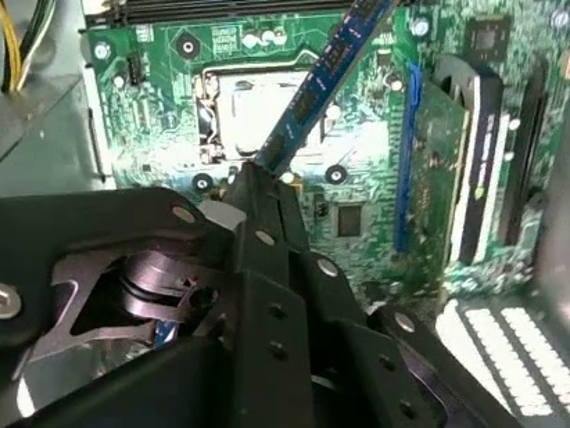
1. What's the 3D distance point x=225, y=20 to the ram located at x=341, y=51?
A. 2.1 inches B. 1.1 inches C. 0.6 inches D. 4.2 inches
D
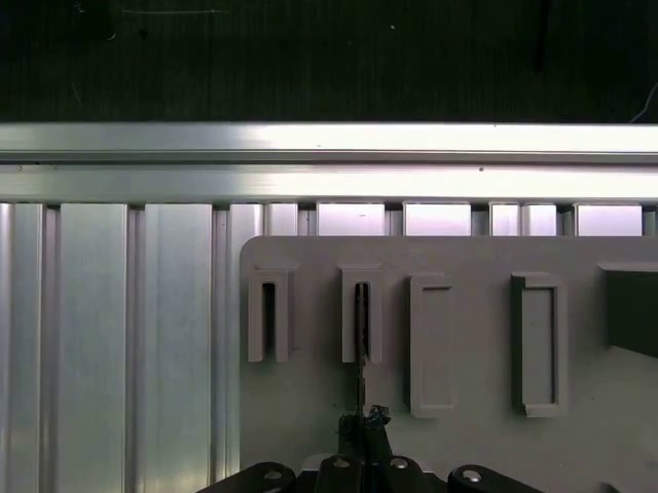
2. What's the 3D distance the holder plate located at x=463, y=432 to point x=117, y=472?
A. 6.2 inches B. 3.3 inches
A
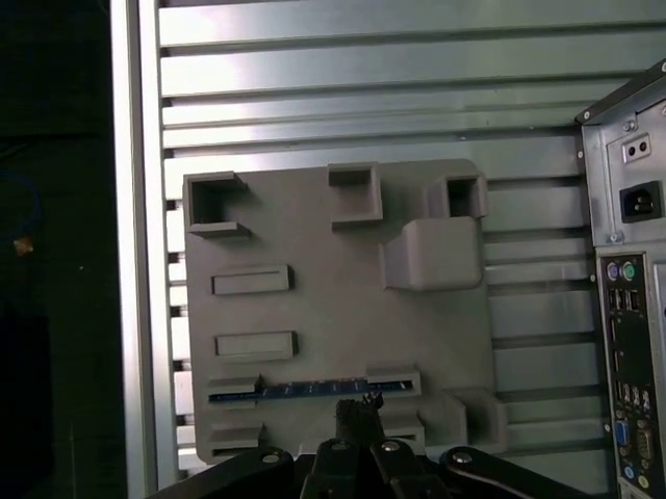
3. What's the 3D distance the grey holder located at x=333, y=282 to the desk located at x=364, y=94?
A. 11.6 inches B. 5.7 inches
B
